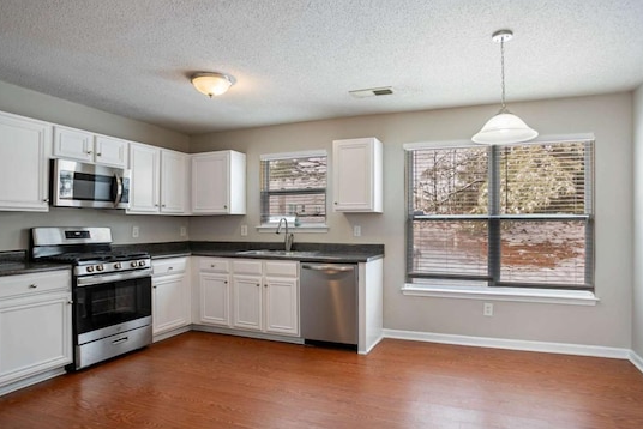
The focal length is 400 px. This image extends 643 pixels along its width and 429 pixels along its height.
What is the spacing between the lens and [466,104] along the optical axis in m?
3.88

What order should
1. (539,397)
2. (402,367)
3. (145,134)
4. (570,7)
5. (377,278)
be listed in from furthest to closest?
(145,134)
(377,278)
(402,367)
(539,397)
(570,7)

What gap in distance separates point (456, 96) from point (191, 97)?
2.49 meters

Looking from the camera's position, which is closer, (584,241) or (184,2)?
(184,2)

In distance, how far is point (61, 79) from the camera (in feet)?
11.2

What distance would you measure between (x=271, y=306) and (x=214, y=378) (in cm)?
103

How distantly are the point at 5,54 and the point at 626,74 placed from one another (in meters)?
4.62

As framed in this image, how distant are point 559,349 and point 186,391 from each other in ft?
10.7

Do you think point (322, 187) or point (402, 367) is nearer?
point (402, 367)

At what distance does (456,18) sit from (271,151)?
2.98 meters

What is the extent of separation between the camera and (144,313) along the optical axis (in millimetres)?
3969

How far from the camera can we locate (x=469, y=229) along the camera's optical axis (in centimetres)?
394

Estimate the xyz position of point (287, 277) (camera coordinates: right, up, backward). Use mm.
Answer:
(-338, -637, -4018)

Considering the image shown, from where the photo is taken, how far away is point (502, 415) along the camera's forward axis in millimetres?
2440

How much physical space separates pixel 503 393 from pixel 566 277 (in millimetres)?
1498

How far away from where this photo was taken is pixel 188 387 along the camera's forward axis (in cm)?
300

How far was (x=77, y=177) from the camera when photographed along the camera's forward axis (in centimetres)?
372

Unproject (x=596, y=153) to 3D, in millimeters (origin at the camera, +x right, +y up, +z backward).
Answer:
(2522, 554, -3467)

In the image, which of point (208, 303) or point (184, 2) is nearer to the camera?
point (184, 2)

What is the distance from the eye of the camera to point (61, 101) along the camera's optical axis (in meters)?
3.94

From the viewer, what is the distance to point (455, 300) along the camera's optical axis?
3.90 m

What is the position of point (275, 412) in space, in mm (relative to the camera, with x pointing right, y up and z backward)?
(-294, -1282, -2569)

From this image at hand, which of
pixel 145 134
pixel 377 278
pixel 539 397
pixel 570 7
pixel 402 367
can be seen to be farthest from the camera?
pixel 145 134
